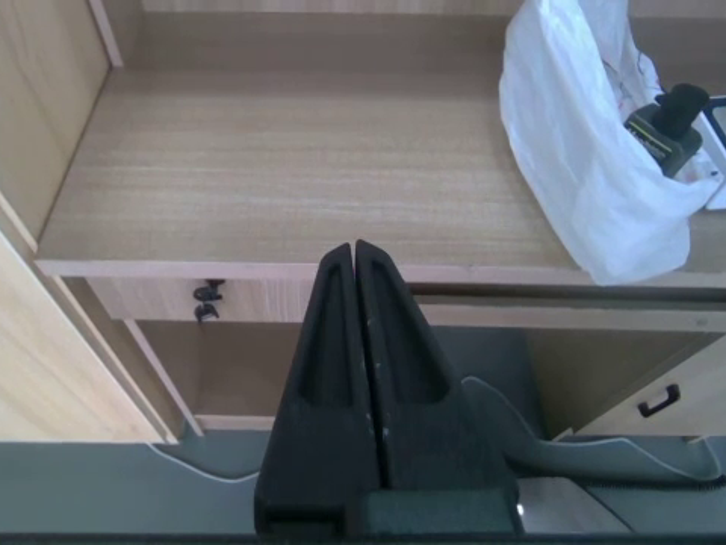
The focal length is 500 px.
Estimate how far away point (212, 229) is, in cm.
53.1
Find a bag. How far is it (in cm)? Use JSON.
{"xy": [578, 82], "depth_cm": 46.1}
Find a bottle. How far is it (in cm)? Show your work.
Position in the image: (658, 123)
Edge pixels: (656, 97), (698, 149)
Size in pixels = √((698 - 656)² + (149 - 97)²) = 67 px
Real size ≈ 6.3 cm
Depth = focal length · real size / size in pixels = 500 · 6.3 / 67 = 47.0 cm
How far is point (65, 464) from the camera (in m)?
1.11
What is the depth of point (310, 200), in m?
0.55
